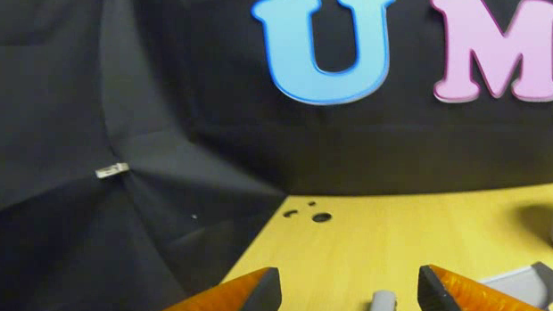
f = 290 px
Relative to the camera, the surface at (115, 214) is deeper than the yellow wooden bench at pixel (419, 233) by 99 mm.
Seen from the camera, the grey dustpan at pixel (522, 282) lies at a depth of 301 mm.
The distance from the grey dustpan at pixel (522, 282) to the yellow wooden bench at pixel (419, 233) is 275 mm.
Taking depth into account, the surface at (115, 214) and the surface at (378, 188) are 701 mm apart.
